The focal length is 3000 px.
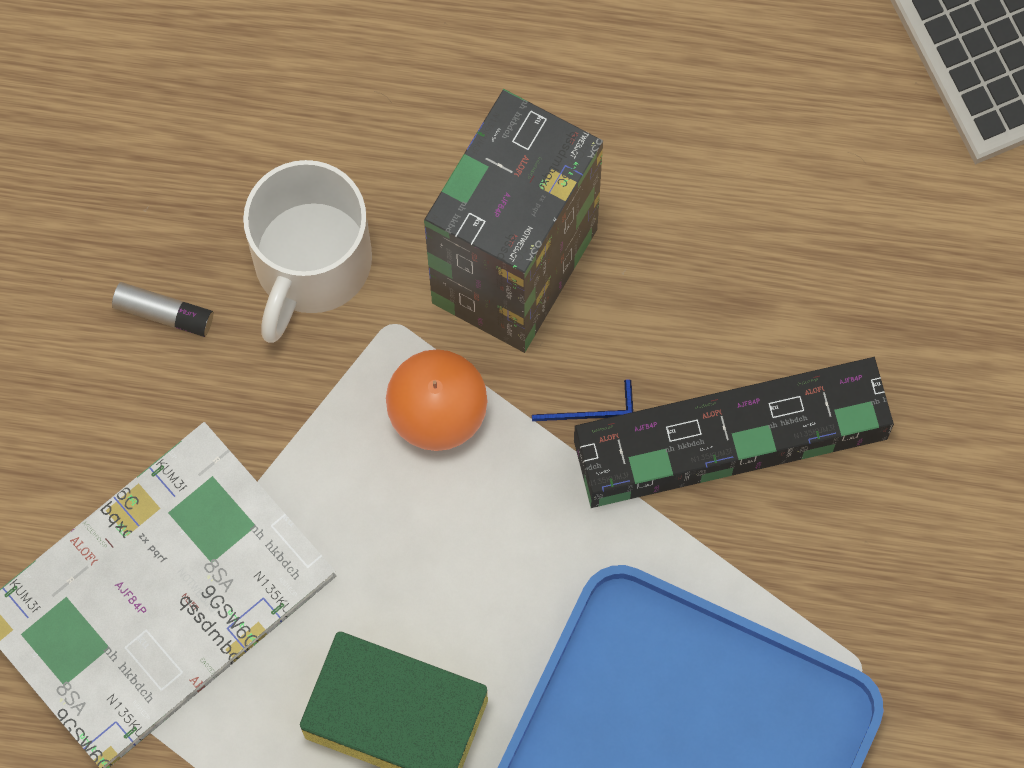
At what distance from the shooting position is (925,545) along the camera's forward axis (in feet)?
6.387

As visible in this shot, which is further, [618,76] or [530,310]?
[618,76]

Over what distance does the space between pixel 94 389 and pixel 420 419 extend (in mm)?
227

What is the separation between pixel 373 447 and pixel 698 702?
270mm

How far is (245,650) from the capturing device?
1927 millimetres

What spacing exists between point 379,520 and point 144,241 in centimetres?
25.0

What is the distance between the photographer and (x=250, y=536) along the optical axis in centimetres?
193.5

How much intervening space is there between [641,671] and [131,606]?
32.9cm

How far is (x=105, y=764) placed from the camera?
189.3 cm

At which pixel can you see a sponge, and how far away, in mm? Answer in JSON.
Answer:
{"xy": [392, 708], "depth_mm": 1876}

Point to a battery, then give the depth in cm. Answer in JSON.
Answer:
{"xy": [162, 309], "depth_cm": 197.6}

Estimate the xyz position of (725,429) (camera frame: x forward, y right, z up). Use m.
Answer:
(1.929, 0.137, -0.029)

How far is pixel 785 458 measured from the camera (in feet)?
6.396

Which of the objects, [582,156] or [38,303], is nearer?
[582,156]

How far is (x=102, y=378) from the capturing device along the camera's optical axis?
1982 mm

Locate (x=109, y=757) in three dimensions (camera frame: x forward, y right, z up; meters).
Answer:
(1.894, -0.254, -0.235)

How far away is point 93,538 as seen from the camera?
6.348 feet

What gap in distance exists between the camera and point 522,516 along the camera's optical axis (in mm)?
1953
